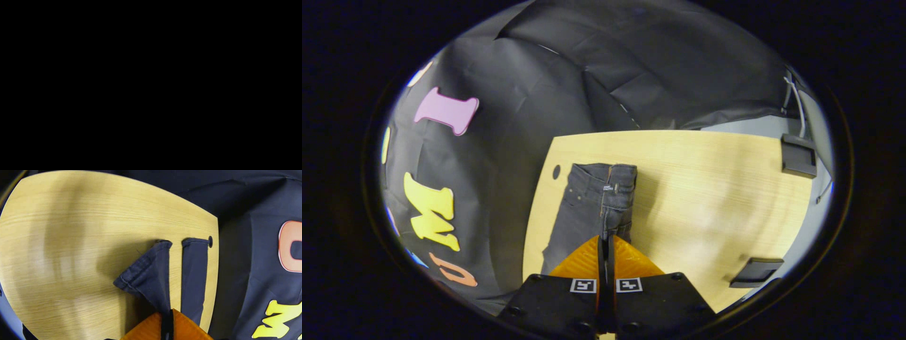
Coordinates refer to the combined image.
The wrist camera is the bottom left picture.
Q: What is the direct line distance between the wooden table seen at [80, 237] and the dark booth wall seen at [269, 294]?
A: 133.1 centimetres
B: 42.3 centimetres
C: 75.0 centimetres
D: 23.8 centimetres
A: C
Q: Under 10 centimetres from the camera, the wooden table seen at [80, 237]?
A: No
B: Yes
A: A
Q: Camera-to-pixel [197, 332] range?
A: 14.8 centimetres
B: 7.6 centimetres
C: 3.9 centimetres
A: B
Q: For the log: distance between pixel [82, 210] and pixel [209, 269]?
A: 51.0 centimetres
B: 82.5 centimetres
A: A
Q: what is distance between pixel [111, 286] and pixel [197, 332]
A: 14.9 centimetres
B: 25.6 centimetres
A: A
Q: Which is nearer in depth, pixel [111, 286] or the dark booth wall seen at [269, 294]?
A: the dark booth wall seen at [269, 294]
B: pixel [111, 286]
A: B
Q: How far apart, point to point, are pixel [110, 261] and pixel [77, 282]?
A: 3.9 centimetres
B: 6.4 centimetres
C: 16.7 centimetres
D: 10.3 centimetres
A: B
